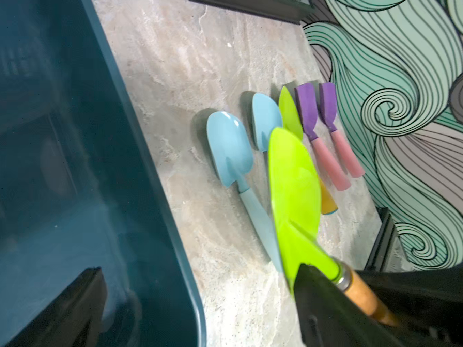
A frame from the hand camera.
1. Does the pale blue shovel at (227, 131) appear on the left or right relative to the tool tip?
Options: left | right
right
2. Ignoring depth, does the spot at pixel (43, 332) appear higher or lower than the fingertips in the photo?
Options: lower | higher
lower
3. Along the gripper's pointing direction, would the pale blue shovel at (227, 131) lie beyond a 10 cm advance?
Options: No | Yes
Yes
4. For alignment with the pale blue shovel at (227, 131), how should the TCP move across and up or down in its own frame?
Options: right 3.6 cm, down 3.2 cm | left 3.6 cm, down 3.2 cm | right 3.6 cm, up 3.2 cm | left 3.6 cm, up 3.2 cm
right 3.6 cm, down 3.2 cm
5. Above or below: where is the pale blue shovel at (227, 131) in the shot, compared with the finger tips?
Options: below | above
above
